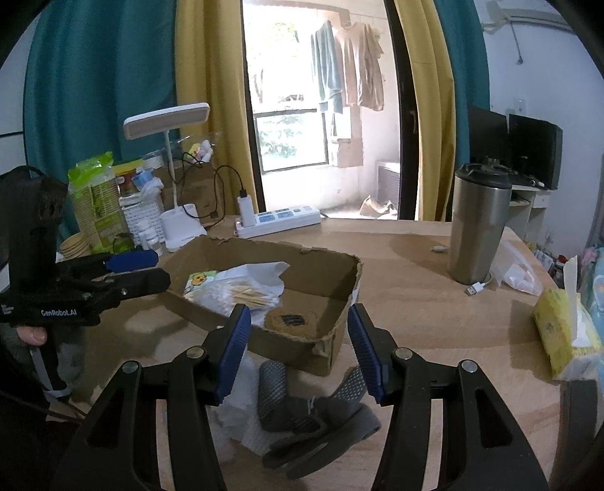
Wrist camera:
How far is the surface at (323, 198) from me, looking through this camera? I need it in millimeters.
2573 mm
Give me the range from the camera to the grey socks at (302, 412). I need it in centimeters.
15.2 cm
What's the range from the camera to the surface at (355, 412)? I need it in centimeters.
13.9 cm
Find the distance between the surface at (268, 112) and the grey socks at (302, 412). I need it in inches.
96.8 in
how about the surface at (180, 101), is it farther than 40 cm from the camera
yes
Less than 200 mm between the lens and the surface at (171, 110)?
no
